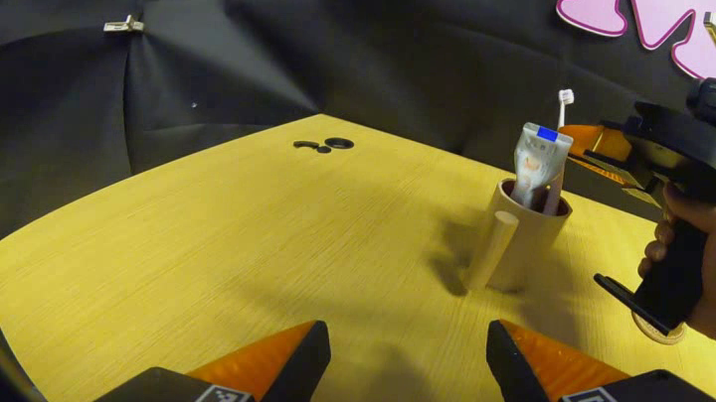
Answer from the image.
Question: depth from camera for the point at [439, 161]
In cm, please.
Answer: 55.2

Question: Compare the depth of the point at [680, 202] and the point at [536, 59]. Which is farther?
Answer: point at [536, 59]

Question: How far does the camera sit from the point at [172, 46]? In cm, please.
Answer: 53.0

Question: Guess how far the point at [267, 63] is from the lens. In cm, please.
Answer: 61.4

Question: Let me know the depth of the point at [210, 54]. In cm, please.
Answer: 57.7

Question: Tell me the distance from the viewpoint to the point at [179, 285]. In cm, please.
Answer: 23.9

